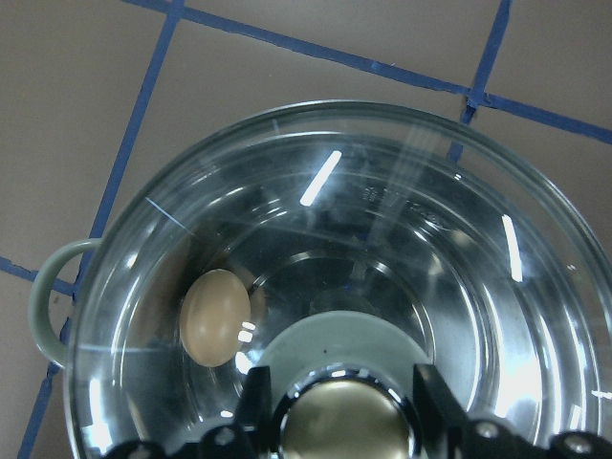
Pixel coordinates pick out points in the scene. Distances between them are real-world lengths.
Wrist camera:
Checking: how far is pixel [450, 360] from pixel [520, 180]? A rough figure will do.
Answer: My estimate is 126 mm.
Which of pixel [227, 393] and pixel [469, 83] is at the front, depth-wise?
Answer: Pixel [227, 393] sits closer.
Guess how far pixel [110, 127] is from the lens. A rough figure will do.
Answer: Pixel [110, 127] sits about 353 mm away.
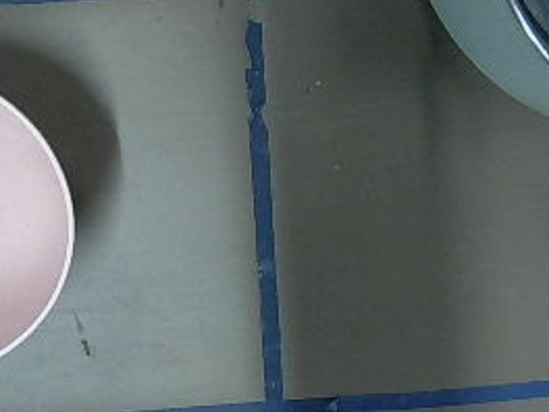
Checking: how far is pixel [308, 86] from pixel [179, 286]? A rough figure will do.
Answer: My estimate is 129 mm.
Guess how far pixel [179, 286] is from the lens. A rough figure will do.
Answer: Pixel [179, 286] sits about 526 mm away.
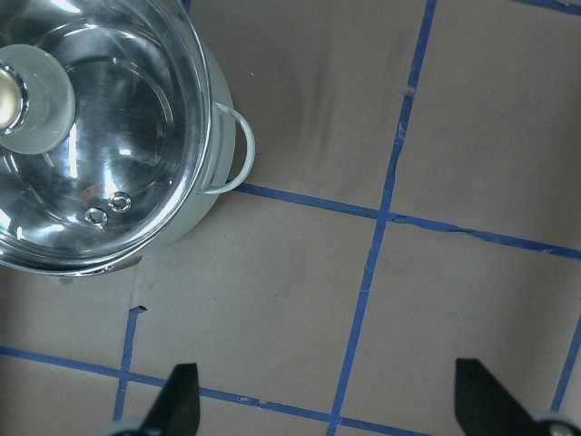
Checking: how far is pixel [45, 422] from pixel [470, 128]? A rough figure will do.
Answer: My estimate is 579 mm.
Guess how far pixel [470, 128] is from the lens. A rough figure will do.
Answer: Pixel [470, 128] sits about 425 mm away.
